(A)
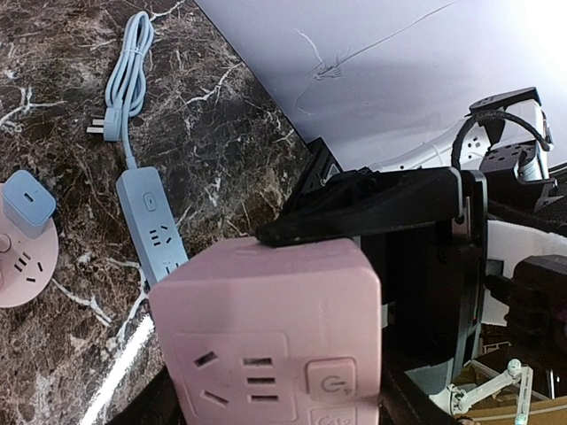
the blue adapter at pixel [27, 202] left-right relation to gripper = left
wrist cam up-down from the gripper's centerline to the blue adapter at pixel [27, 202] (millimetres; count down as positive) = -28
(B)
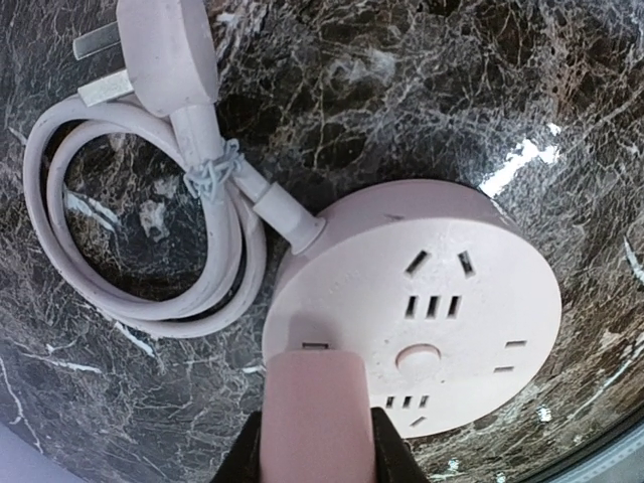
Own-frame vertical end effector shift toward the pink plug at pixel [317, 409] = up
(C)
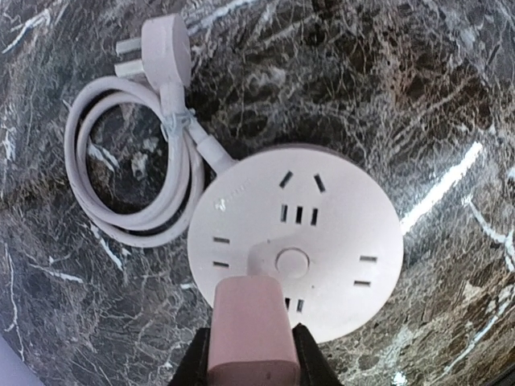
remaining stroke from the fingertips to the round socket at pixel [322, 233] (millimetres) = 34
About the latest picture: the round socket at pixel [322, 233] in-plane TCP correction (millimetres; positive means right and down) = 27, -26
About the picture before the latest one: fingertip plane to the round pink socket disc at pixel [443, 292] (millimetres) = 13
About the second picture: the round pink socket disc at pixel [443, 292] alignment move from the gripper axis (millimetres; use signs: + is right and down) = 32, -39
